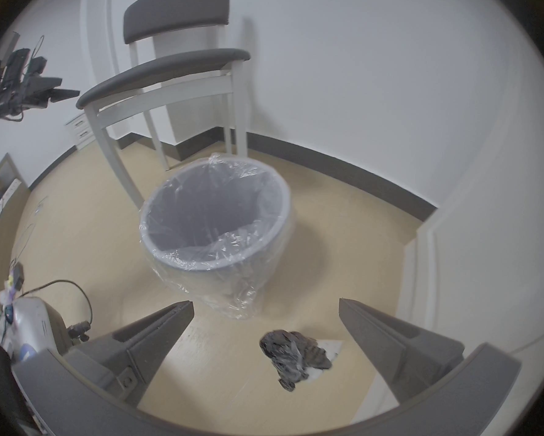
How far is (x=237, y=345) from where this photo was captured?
0.279 meters

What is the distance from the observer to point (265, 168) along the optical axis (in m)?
0.277

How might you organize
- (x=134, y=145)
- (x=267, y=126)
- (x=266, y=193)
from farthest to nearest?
1. (x=134, y=145)
2. (x=267, y=126)
3. (x=266, y=193)

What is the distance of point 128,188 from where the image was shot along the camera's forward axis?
13.35 inches

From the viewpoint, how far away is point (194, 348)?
0.262m

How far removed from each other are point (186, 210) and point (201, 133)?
700 millimetres

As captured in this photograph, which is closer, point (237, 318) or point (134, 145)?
point (237, 318)

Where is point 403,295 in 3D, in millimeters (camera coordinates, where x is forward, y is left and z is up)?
(332, -366, -208)

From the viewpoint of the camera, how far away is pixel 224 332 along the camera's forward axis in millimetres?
296

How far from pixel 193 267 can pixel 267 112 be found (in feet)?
2.363

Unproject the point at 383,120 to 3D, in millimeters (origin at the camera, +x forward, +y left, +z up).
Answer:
(428, -383, 334)

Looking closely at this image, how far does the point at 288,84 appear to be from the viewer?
512 millimetres

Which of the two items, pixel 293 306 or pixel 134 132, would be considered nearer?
pixel 293 306

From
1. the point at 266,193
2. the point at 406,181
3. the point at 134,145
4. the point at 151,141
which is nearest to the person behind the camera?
the point at 266,193

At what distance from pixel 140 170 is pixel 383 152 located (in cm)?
115.5

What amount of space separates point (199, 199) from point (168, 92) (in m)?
0.233

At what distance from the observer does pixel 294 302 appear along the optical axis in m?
0.351

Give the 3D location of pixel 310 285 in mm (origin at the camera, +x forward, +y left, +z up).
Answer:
(381, -99, -170)

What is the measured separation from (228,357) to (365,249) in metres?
0.475

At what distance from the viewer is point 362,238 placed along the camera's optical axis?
1.575ft

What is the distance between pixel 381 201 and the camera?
605 millimetres

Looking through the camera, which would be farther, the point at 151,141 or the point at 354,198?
the point at 151,141

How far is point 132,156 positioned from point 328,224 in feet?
4.142
